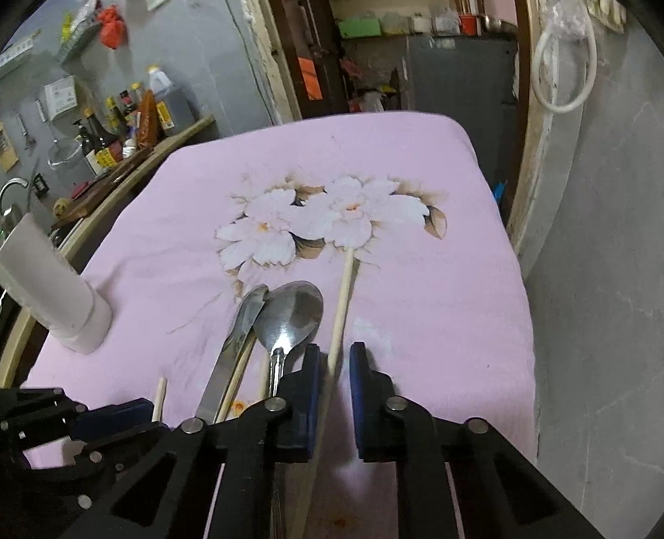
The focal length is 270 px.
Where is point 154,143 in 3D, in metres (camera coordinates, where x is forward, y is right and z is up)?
(0.620, -0.533, 0.388)

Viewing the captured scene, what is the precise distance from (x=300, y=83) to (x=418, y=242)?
755mm

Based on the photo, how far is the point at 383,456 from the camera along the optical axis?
0.06 meters

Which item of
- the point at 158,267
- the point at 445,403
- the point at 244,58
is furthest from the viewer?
the point at 244,58

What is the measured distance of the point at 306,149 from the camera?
29.5cm

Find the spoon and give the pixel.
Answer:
(291, 316)

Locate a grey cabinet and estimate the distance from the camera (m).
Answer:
(452, 75), 0.718 m

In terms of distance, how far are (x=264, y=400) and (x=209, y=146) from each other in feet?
1.41

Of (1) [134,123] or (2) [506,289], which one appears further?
(1) [134,123]

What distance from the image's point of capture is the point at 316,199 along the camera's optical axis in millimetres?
221

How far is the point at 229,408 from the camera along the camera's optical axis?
114 millimetres

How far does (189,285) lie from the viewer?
0.18 metres

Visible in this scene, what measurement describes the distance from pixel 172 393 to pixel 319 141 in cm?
29.7

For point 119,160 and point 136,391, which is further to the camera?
point 119,160

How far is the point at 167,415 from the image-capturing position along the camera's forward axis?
115 millimetres

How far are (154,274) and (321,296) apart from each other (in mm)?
163

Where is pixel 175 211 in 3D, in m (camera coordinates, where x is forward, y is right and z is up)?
(0.272, -0.182, 0.069)

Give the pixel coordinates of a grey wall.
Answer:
(615, 294)

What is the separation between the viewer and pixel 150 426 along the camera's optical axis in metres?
0.10

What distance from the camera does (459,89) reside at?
75.3 centimetres
